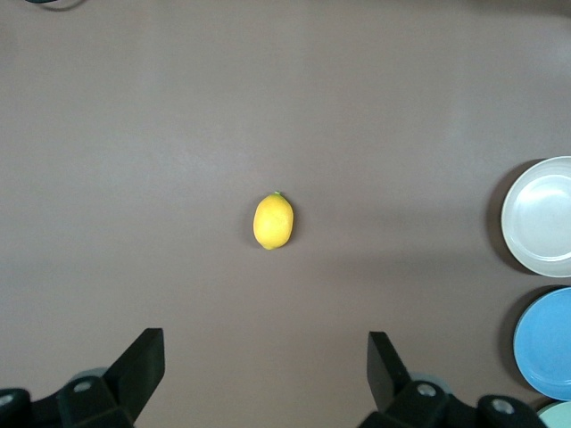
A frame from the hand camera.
In this image, how far are the gripper's fingertips from the lemon @ [274, 213] in m? Answer in JSON.
Answer:
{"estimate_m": 0.371}
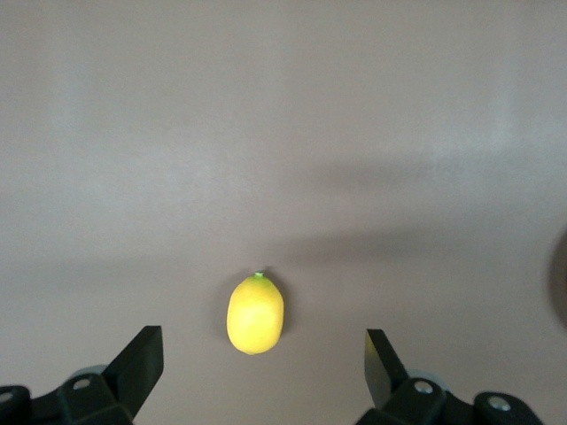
In this image, how far are the gripper's fingertips from the lemon @ [254, 316] in m? Answer in JSON.
Answer:
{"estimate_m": 0.192}
